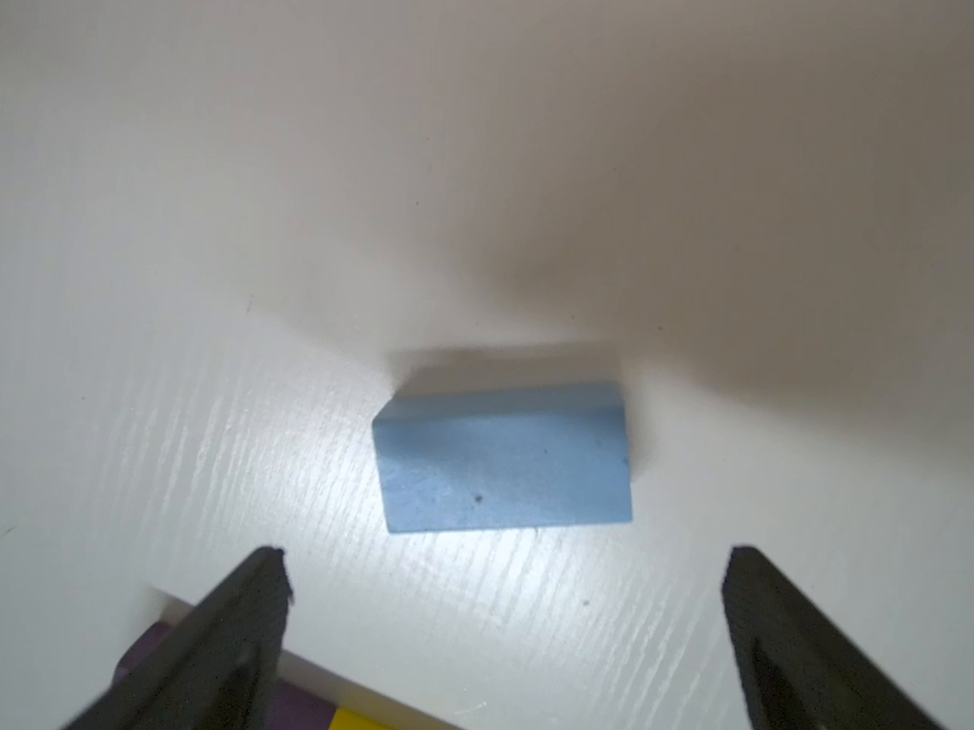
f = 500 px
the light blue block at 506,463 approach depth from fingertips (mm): 30
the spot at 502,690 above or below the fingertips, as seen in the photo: below
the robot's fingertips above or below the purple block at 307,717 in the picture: above
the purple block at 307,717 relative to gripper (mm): left by 56, then down by 78, then forward by 17
